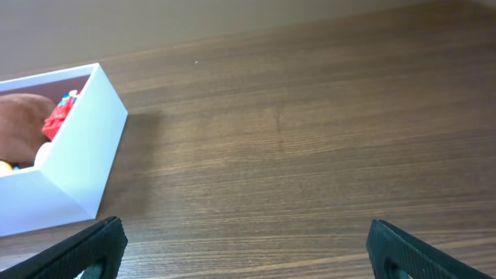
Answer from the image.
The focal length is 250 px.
Input: Distance the end effector must still advance to come level with the plush? Use metres. Number only.
Output: 0.223
